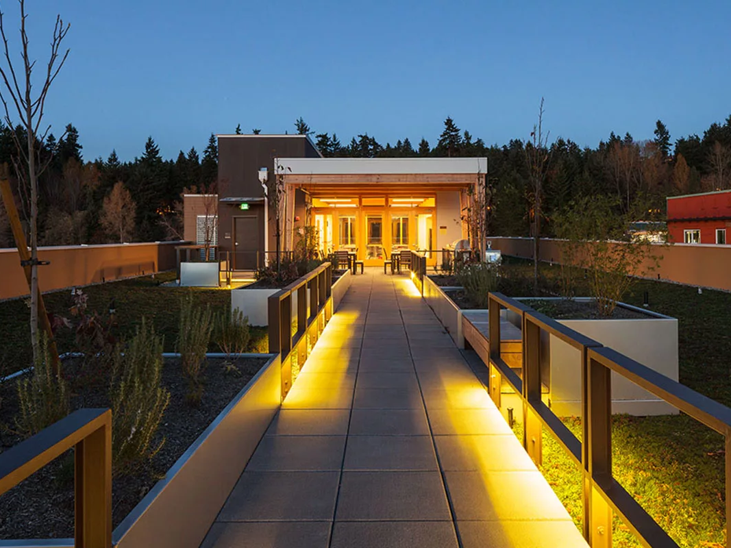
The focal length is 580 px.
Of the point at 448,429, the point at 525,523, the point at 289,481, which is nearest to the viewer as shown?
the point at 525,523

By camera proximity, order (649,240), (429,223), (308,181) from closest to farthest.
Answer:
1. (649,240)
2. (308,181)
3. (429,223)

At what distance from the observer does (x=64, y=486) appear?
8.23ft

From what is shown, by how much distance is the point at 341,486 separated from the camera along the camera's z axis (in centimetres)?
321

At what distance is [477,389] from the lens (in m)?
5.16

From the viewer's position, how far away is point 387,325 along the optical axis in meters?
8.81

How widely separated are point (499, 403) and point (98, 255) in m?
15.2

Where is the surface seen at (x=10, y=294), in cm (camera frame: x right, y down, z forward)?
(-748, 44, 1233)

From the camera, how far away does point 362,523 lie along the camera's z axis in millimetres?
2775

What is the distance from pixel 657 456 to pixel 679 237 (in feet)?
93.7

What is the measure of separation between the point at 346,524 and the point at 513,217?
42953 millimetres

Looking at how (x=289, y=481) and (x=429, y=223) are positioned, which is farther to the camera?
(x=429, y=223)

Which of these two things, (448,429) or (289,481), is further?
(448,429)

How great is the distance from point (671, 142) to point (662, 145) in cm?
321

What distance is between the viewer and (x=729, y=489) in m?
1.32

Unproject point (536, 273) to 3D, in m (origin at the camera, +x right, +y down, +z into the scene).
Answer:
(2.44, -0.01, 8.20)

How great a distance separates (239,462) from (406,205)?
64.1 ft

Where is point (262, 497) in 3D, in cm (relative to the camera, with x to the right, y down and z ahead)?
(-55, 119, 308)

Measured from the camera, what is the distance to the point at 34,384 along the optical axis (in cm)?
290

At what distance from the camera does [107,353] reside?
395cm

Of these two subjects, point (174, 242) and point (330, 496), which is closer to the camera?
point (330, 496)

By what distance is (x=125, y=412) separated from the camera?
2697mm

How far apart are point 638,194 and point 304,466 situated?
4.44 meters
